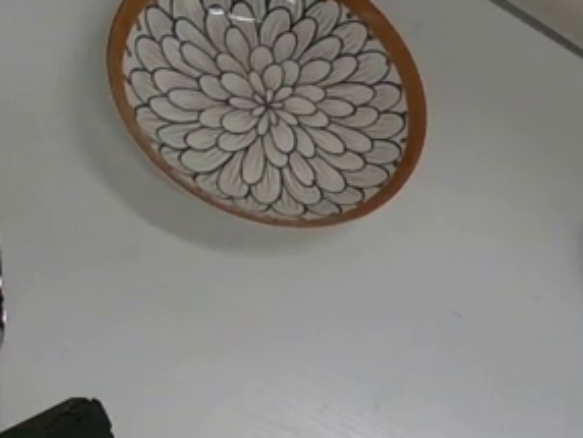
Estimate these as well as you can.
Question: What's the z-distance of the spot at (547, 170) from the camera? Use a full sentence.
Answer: The image puts the spot at (547, 170) at a depth of 59.7 centimetres.

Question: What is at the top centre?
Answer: A petal-patterned plate or shallow bowl with a brown rim

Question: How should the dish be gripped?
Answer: Gently, by its rim

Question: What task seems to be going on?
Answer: The gripper may be about to pick up the patterned dish, though it isn't touching it yet.

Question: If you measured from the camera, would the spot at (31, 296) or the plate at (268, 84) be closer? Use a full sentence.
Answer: From the camera's viewpoint, the closer of the spot at (31, 296) and the plate at (268, 84) is the spot at (31, 296).

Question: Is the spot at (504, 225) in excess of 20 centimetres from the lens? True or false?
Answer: True

